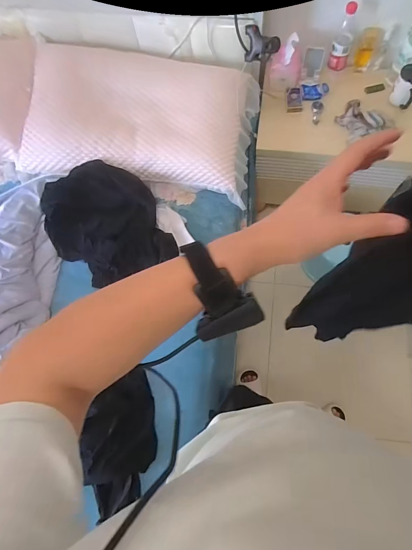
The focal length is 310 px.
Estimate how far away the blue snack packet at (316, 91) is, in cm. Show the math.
Endpoints: (302, 93), (329, 91)
True size ≈ 9.9 cm
Apparent size = √((329 − 302)² + (93 − 91)²) = 27 px
Distance = focal length × true size ÷ apparent size = 310 × 9.9 ÷ 27 = 113.7 cm
